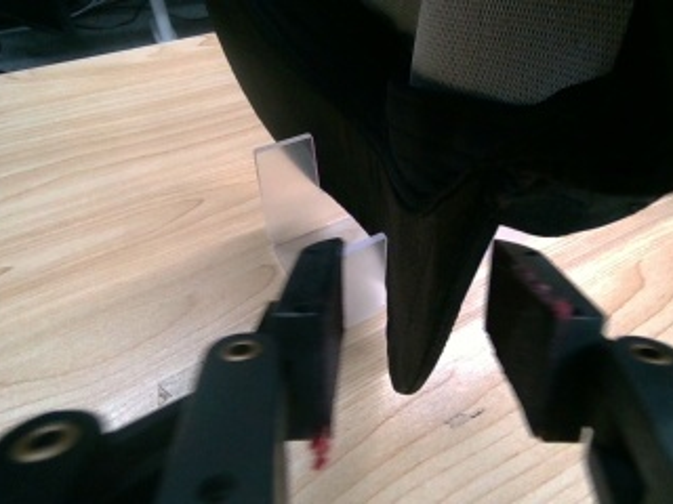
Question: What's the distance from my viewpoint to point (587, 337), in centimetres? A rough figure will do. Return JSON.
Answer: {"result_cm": 7}

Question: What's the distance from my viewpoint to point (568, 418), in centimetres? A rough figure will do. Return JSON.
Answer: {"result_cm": 8}

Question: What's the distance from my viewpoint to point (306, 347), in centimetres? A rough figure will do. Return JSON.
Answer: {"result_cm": 8}

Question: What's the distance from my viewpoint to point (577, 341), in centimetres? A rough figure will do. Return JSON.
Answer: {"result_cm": 7}

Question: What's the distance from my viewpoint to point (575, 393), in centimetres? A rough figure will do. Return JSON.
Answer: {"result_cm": 7}

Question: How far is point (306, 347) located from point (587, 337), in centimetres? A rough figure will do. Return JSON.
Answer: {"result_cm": 5}

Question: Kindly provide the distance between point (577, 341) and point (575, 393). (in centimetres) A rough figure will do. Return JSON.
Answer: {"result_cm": 1}

